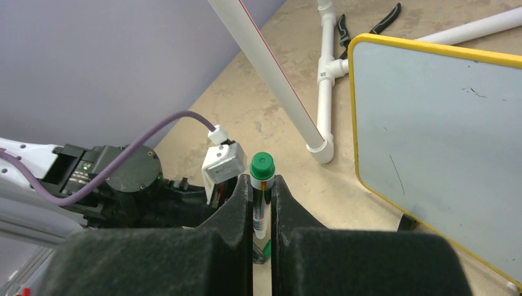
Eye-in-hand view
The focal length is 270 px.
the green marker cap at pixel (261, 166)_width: 1.0 centimetres
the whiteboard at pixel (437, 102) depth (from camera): 20.8 centimetres
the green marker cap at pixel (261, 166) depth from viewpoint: 11.0 centimetres
